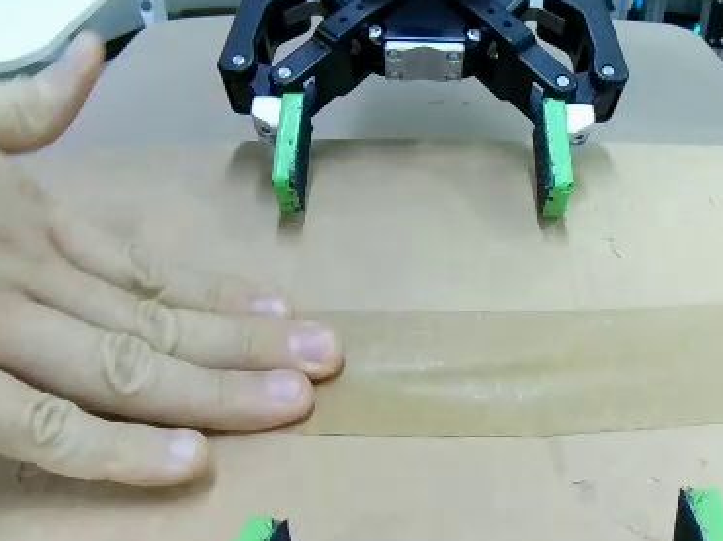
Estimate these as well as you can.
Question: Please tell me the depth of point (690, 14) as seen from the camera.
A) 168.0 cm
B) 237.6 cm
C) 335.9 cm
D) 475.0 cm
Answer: A

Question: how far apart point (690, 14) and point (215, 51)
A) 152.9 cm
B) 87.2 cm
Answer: A

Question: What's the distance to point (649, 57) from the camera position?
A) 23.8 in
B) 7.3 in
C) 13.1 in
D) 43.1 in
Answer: A

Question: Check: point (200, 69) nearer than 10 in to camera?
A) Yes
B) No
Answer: B

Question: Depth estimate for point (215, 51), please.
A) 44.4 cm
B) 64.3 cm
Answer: B

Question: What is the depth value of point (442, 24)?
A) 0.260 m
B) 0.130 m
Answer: A

